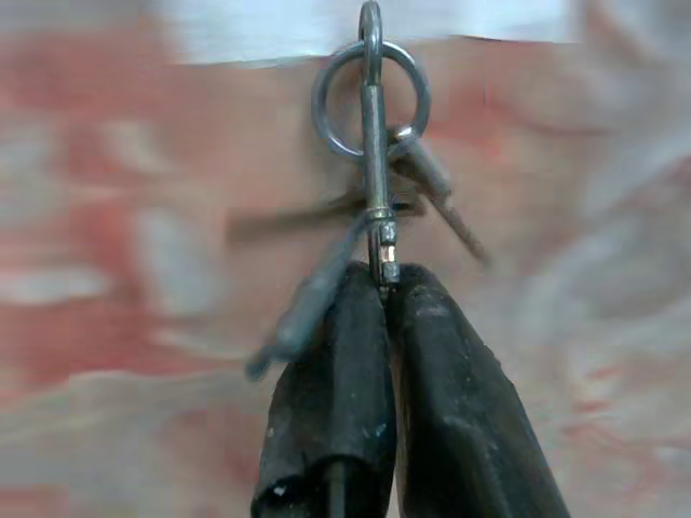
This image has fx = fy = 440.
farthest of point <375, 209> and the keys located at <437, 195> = keys located at <437, 195>
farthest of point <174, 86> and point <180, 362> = point <180, 362>
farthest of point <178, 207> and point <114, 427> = point <114, 427>
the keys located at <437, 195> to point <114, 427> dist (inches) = 5.1
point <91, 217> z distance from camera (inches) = 4.3
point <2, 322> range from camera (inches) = 4.5
